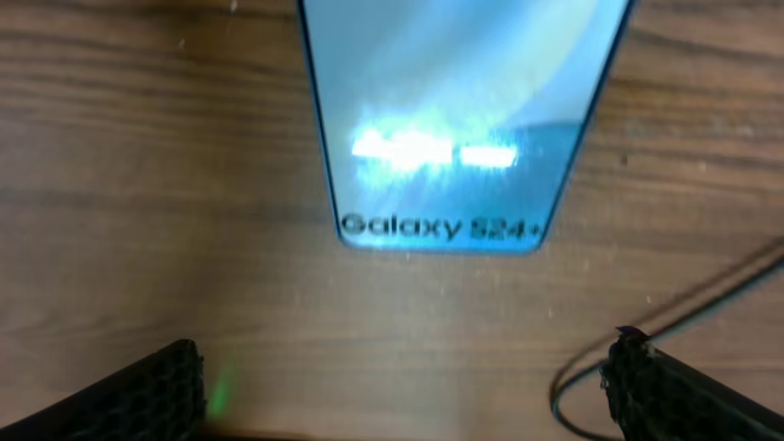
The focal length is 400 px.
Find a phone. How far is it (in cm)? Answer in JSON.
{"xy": [459, 112], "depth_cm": 10.9}
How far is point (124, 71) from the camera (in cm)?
11.4
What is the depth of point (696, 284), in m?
0.169
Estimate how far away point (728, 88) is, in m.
0.107
